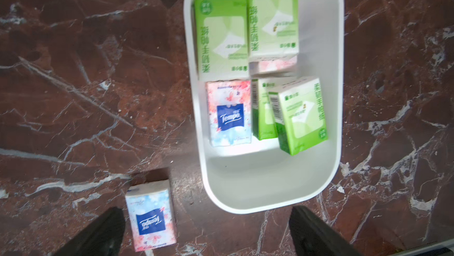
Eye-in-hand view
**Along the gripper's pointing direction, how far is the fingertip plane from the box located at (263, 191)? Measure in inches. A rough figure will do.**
4 inches.

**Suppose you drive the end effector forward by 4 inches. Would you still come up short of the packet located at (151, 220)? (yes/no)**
No.

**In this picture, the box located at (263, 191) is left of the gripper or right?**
Right.

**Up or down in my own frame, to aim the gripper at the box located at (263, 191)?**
Down.

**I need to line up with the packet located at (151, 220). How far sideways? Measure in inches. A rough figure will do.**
3 inches to the left.

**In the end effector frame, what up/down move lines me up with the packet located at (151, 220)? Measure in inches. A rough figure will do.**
5 inches down.

